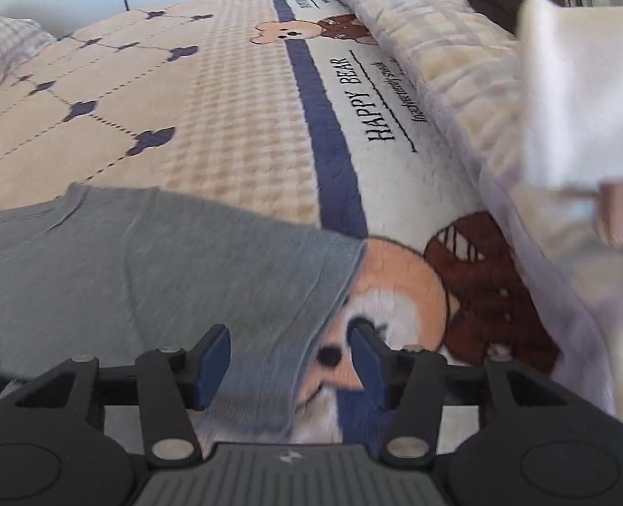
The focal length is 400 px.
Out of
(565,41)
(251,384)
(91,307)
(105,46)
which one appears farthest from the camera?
(105,46)

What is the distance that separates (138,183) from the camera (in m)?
0.361

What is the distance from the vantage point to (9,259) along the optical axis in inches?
11.44

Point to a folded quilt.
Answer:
(484, 51)

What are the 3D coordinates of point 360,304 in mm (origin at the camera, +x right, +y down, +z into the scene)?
(30, 31, 241)

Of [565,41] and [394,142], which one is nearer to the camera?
[565,41]

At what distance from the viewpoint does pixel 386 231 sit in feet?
0.918

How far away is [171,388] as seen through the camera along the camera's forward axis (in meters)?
0.074

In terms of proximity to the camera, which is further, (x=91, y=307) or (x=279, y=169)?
(x=279, y=169)

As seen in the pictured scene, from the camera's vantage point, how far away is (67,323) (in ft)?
0.779

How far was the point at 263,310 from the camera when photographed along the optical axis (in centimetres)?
23.7

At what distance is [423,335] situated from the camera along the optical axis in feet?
0.722

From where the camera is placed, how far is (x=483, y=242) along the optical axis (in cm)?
26.1

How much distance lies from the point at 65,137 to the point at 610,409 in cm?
61.2

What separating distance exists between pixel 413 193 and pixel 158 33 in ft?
2.465

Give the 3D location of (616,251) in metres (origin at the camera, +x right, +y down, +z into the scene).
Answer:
(0.121, 0.001, 0.123)

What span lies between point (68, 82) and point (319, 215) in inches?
25.50

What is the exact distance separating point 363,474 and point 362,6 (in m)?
0.598
